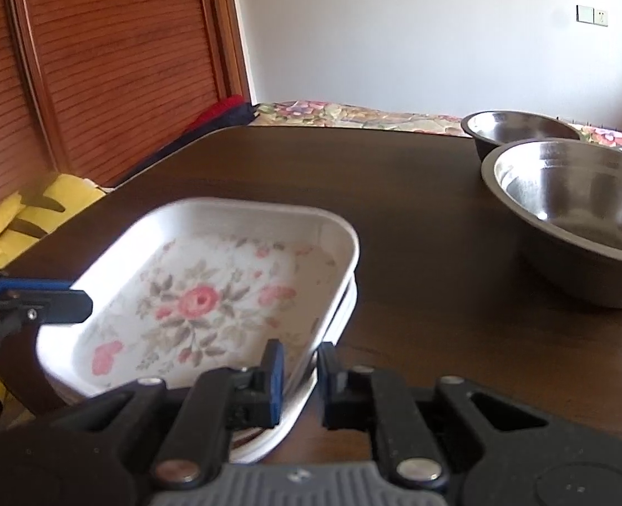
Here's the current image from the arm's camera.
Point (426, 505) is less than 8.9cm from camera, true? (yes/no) Yes.
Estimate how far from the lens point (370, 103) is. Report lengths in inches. Around 84.8in.
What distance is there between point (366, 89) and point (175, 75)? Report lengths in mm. Around 1263mm.
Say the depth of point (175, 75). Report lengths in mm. Around 1139mm.
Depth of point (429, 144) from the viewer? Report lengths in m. Around 0.447m.
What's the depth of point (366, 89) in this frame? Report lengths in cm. Around 211.7cm.
